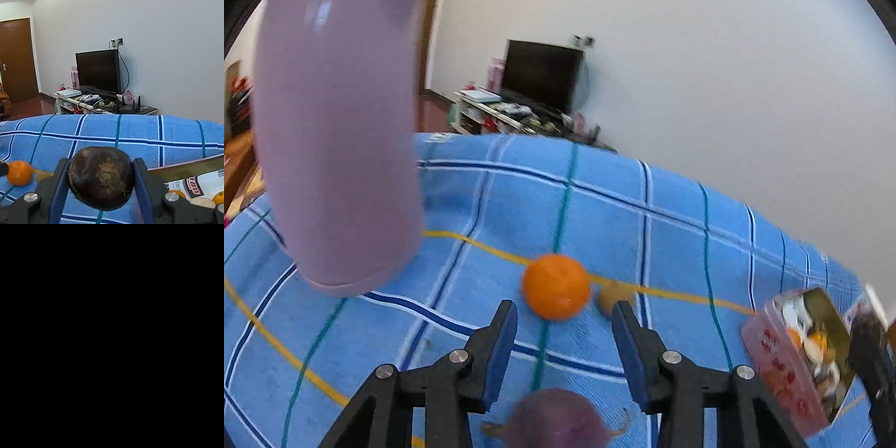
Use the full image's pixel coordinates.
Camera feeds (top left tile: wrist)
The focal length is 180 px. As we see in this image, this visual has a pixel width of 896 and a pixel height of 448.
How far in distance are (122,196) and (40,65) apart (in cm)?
439.6

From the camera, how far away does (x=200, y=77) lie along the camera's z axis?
118.8cm

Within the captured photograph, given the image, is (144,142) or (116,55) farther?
(116,55)

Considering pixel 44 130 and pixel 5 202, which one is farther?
pixel 44 130

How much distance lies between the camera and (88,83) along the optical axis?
217.3cm

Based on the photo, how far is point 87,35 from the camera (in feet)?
7.151

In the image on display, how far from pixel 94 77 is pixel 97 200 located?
202.1 cm

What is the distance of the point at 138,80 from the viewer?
170.1cm

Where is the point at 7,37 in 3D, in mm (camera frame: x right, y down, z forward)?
(-2465, -1836, 3567)

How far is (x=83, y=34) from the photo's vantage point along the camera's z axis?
7.378 ft

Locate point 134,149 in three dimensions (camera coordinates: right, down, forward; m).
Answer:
(0.037, 0.064, 0.303)

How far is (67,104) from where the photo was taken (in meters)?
2.356

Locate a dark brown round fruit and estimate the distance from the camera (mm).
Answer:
[102, 181], 93 mm

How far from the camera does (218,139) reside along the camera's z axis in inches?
11.04

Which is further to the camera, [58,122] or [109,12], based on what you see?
[109,12]

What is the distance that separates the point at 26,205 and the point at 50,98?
4055 millimetres

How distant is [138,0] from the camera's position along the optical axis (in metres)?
1.417

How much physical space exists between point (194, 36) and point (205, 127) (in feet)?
3.581
